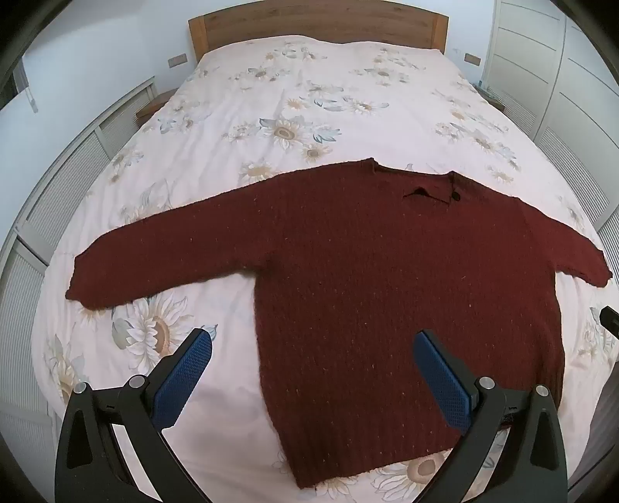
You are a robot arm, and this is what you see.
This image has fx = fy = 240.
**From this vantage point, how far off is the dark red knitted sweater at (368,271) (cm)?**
29.9 centimeters

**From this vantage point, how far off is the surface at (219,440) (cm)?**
20.1 centimeters

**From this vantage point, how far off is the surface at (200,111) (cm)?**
64.2 centimeters

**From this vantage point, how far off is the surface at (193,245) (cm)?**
32.3 centimeters

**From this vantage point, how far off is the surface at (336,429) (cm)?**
20.3 centimeters

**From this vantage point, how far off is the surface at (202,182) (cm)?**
41.3 centimeters

